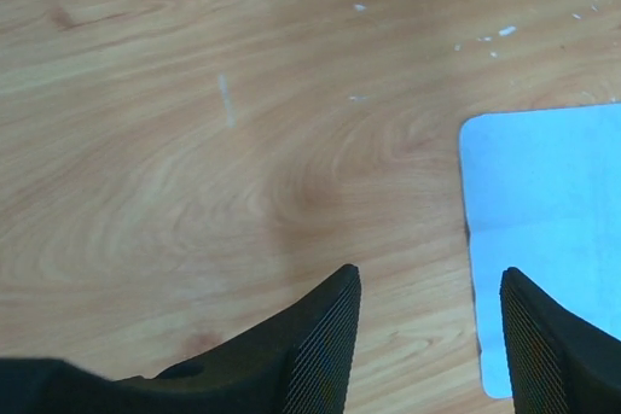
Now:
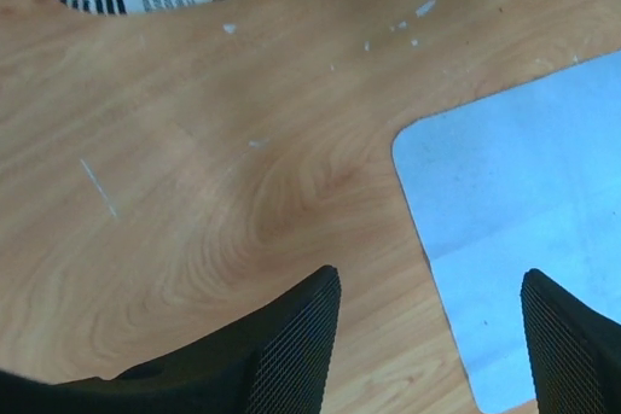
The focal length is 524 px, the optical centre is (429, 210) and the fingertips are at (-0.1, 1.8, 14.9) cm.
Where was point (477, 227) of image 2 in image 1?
[513, 216]
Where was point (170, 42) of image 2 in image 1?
[315, 5]
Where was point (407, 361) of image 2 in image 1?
[431, 323]
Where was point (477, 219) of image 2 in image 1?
[515, 209]
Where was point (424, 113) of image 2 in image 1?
[490, 110]
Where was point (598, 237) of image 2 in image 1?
[611, 253]
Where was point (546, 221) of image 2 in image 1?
[569, 226]
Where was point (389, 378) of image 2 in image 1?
[412, 334]
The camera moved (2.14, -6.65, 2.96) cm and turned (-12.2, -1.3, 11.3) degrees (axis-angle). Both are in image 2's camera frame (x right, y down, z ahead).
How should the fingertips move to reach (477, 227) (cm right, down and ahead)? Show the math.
In image 1: (513, 216)
Lens distortion: small
With the camera's turn undone = (513, 216) rotated by (12.2, 1.3, -11.3) degrees = (516, 85)
Shift in y = 85 - 227 = -142 px
Pixels from centre = 85 - 210 = -125 px
Depth = (focal length × move down - pixels from centre × move ahead) / shift = (524 × (-6.65) - (-125) × 2.96) / (-142) = (-3484.6 - (-370)) / (-142) = -3114.6 / (-142) = 21.9 cm
Right of the camera = (x - centre x) × depth / focal length = (477 - 429) × 21.9 / 524 = 2.0 cm
Down from the camera = (y - centre y) × depth / focal length = (227 - 210) × 21.9 / 524 = 0.7 cm
Offset = (right, down, depth) - fingertips = (2.0, 0.7, 21.9) - (-0.1, 1.8, 14.9) = (2.1, -1.1, 7.0) cm
Is that point where the fingertips would close? no
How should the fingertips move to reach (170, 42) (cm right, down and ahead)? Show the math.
In image 1: (315, 5)
Lens distortion: small
With the camera's turn undone = (315, 5) rotated by (12.2, 1.3, -11.3) degrees = (262, -106)
Shift in y = -106 - 42 = -148 px
Pixels from centre = -106 - 210 = -316 px
Depth = (focal length × move down - pixels from centre × move ahead) / shift = (524 × (-6.65) - (-316) × 2.96) / (-148) = (-3484.6 - (-935.36)) / (-148) = -2549.24 / (-148) = 17.2 cm
Right of the camera = (x - centre x) × depth / focal length = (170 - 429) × 17.2 / 524 = -8.5 cm
Down from the camera = (y - centre y) × depth / focal length = (42 - 210) × 17.2 / 524 = -5.5 cm
Offset = (right, down, depth) - fingertips = (-8.5, -5.5, 17.2) - (-0.1, 1.8, 14.9) = (-8.4, -7.3, 2.3) cm
Is that point where the fingertips would close? no
